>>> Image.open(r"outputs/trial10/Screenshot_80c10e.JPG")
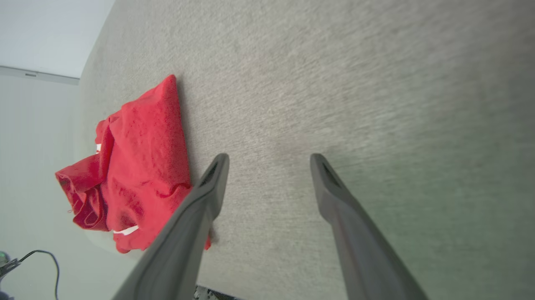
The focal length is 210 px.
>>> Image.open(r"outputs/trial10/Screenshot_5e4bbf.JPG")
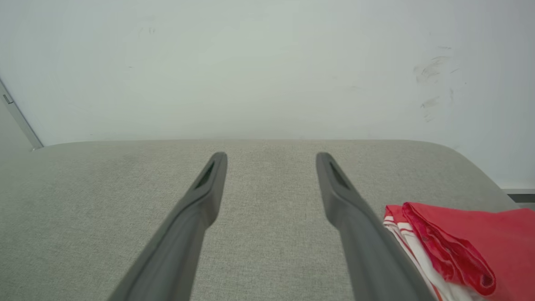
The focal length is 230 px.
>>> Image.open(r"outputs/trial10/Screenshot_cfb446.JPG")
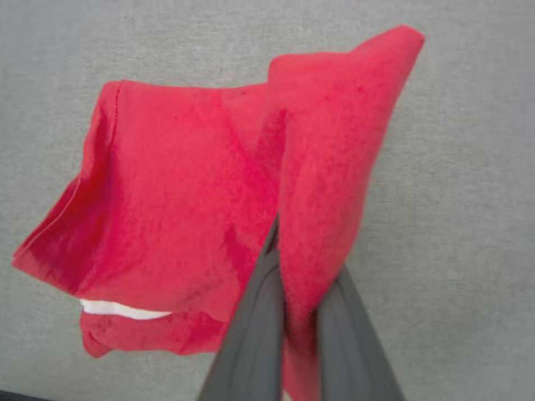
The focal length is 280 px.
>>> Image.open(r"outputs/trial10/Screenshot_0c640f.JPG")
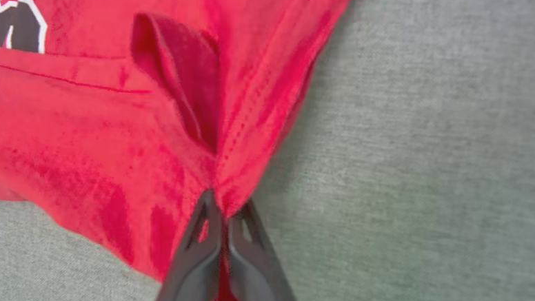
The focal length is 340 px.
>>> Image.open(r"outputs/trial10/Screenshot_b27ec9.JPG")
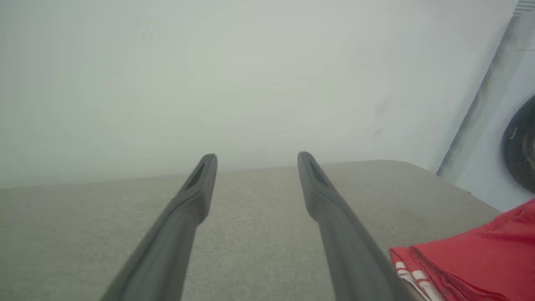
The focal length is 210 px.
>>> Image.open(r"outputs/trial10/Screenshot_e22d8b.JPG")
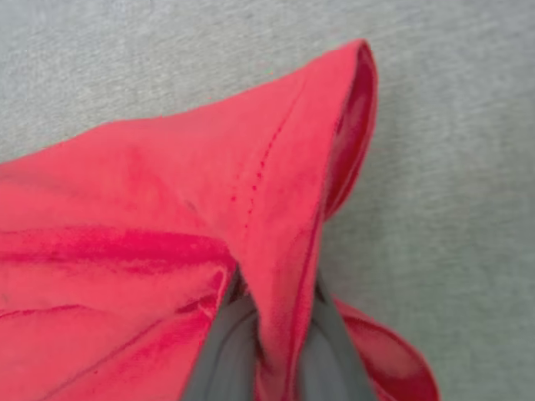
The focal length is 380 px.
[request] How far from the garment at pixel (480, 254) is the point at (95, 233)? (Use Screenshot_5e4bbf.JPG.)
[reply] about 46.8 centimetres
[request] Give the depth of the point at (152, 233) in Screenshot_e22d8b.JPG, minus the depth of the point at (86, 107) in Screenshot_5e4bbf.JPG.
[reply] -60.3 centimetres
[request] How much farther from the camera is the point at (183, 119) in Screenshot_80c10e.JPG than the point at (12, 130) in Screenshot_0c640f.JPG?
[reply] 3.4 centimetres
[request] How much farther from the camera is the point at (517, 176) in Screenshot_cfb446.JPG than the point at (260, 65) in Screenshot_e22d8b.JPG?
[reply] 2.4 centimetres
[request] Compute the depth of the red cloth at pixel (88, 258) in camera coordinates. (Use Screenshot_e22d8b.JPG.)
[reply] about 17.1 centimetres
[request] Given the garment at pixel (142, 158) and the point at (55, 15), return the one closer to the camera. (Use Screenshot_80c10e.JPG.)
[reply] the garment at pixel (142, 158)
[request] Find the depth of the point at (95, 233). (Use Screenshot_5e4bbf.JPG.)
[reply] about 31.2 centimetres
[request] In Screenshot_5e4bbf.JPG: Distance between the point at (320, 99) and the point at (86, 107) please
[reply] about 79.3 centimetres
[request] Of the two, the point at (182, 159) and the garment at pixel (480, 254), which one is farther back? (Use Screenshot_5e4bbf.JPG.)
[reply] the point at (182, 159)
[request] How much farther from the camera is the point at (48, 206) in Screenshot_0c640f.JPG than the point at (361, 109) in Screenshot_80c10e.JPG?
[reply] 3.9 centimetres
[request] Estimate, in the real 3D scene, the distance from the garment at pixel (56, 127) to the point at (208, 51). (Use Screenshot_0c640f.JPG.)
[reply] about 8.1 centimetres
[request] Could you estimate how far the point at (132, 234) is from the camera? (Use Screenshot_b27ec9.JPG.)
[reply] about 25.6 centimetres
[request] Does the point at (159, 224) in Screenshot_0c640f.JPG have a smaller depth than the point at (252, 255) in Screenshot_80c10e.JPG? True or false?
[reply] true
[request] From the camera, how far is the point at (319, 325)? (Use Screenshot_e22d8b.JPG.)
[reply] about 7.2 centimetres
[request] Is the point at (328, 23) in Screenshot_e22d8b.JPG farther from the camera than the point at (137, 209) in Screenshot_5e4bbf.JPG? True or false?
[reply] false
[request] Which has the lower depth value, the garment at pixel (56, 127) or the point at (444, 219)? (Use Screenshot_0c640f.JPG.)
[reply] the point at (444, 219)
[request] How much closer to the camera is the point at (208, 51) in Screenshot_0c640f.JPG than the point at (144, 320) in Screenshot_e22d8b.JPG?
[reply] 3.1 centimetres
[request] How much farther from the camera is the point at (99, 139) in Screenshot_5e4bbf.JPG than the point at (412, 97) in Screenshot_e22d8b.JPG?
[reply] 69.2 centimetres
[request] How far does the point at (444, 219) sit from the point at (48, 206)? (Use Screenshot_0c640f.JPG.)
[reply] about 15.8 centimetres
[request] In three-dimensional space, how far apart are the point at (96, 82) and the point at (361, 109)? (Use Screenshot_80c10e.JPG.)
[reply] about 46.4 centimetres
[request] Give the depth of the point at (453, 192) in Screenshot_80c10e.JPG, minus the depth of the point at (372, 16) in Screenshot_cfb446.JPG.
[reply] -13.4 centimetres
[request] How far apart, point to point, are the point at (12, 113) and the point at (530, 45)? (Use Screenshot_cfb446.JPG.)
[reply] about 44.7 centimetres
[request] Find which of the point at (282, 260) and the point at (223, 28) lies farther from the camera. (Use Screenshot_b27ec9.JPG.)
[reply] the point at (223, 28)
